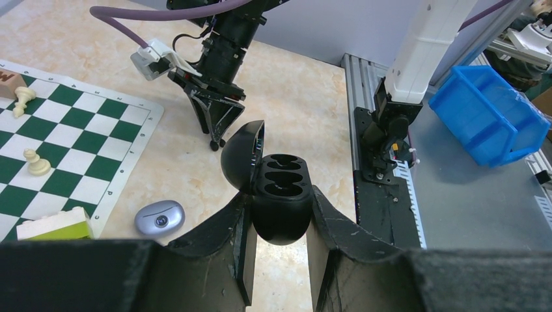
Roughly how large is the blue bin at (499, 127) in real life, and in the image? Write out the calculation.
Actual size ≈ 25.1 cm
Opposite edges: (449, 78), (526, 155)
Size in the image = √((526 - 449)² + (155 - 78)²) = 109 px
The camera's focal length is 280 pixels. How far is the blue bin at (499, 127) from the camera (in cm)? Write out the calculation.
Depth = focal length · actual size / size in the image = 280 · 25.1 / 109 = 64.5 cm
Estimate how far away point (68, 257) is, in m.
0.034
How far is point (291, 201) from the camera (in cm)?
10.1
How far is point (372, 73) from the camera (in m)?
0.769
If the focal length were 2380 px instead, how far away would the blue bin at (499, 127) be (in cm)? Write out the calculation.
Depth = focal length · actual size / size in the image = 2380 · 25.1 / 109 = 548.1 cm
